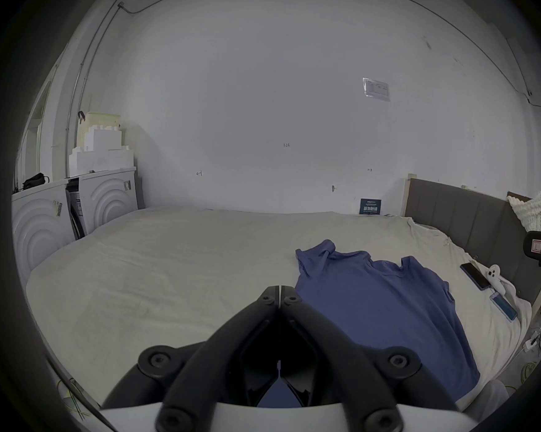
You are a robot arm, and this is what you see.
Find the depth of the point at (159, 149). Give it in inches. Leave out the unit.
47.7

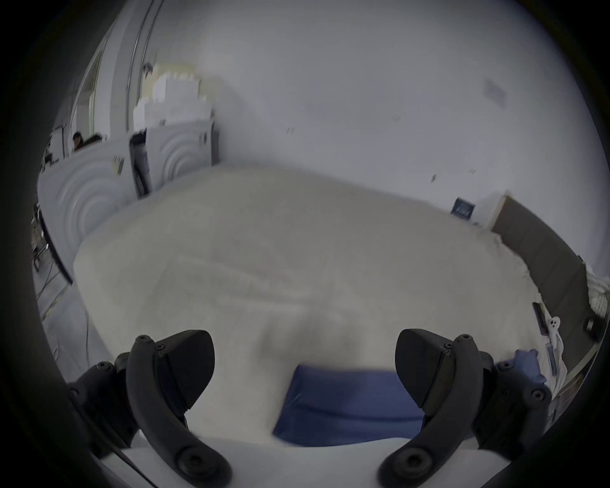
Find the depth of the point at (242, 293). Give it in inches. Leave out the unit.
12.7

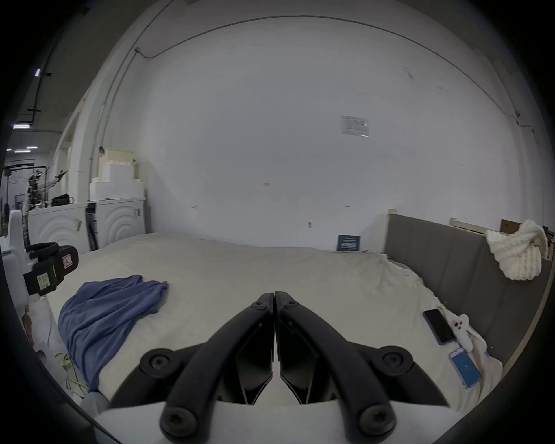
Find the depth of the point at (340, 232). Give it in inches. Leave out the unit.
46.2

